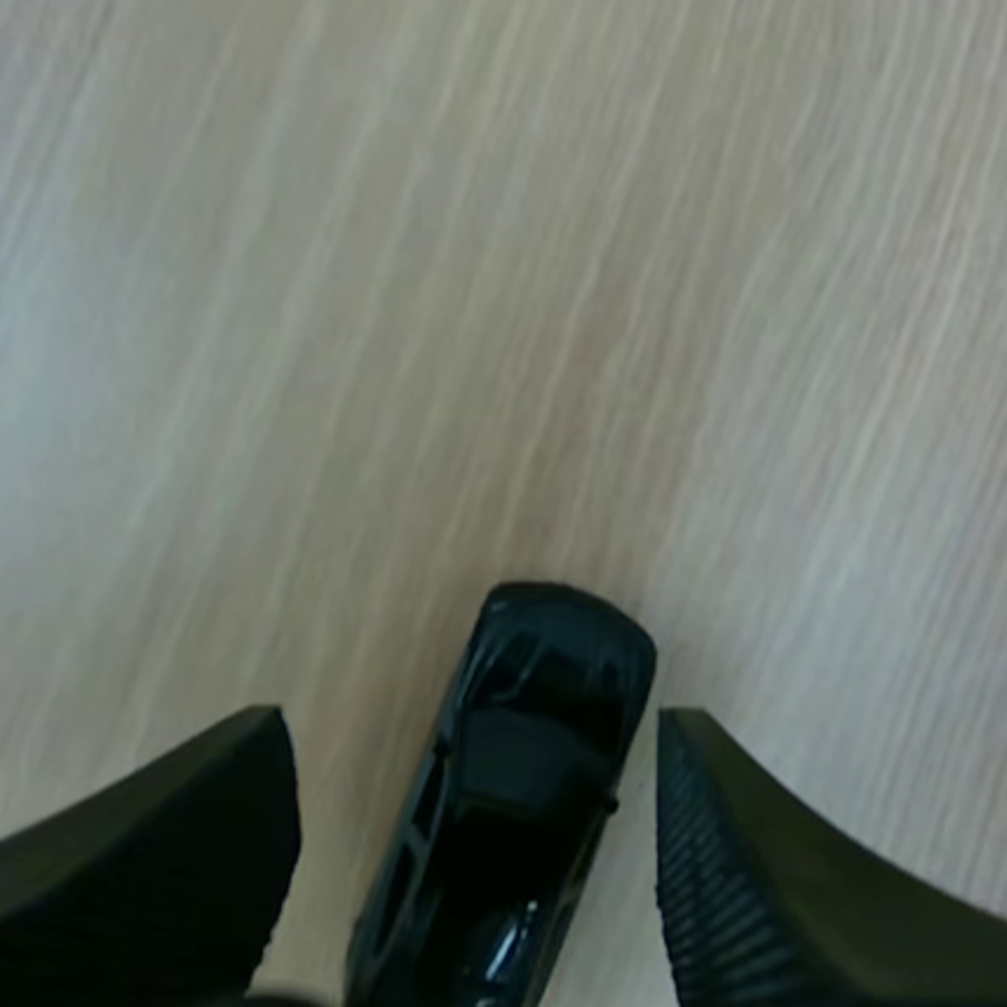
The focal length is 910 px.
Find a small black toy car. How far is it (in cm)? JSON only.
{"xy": [461, 930], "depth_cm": 12.0}
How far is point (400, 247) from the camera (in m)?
0.141
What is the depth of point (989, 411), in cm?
15.0
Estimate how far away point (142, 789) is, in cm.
9.5
